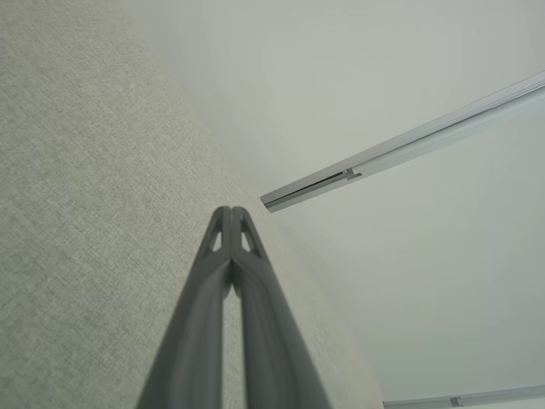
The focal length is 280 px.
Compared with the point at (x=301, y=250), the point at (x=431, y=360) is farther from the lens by 18.6 cm.
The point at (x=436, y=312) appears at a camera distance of 93.9 cm.
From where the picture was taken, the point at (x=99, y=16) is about 25.0 cm away.
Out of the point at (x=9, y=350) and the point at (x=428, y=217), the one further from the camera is the point at (x=428, y=217).
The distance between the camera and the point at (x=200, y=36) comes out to 57.8 cm.
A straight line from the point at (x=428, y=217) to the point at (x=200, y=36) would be 71.4 cm long.
